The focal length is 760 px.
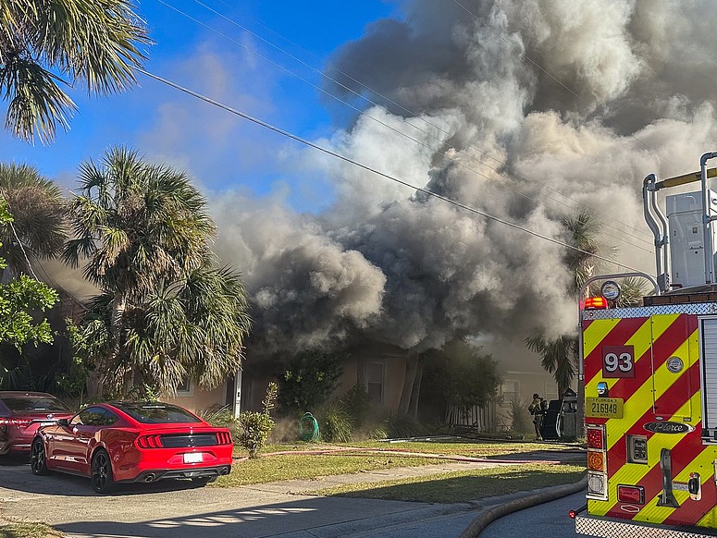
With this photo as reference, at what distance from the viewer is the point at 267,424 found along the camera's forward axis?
13.6 m

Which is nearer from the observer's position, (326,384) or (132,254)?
(132,254)

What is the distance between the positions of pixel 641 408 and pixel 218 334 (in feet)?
33.1

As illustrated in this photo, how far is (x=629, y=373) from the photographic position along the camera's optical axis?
15.7ft

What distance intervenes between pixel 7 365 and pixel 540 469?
11.7 metres

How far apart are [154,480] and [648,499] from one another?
6013mm

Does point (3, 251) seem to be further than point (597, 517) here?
Yes

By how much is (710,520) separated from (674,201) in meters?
2.54

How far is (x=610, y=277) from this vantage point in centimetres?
497

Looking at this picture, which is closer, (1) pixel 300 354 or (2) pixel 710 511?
(2) pixel 710 511

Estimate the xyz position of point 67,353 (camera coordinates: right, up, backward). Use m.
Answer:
(-6.60, -1.94, -17.61)

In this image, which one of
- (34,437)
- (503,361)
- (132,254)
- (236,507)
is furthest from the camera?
(503,361)

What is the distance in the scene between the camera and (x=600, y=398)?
192 inches

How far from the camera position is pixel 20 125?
886 cm

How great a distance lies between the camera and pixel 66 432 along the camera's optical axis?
1008 centimetres

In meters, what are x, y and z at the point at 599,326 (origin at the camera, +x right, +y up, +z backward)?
(1.60, -0.39, -5.01)

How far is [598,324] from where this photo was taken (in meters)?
5.02

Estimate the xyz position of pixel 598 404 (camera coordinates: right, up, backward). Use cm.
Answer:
(157, -89, -490)

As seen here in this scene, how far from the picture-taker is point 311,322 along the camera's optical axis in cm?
1922

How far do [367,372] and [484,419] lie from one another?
5.51 metres

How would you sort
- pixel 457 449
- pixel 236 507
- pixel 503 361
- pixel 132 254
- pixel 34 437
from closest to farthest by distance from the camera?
pixel 236 507
pixel 34 437
pixel 132 254
pixel 457 449
pixel 503 361

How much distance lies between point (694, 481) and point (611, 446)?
549mm

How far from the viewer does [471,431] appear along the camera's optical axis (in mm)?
22636
